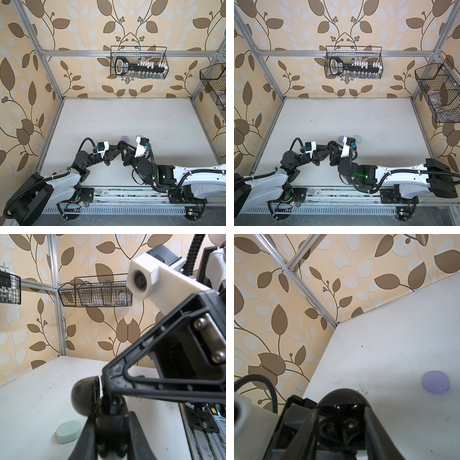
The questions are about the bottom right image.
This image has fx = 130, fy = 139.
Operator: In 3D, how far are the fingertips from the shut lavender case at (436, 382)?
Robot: around 0.295 metres
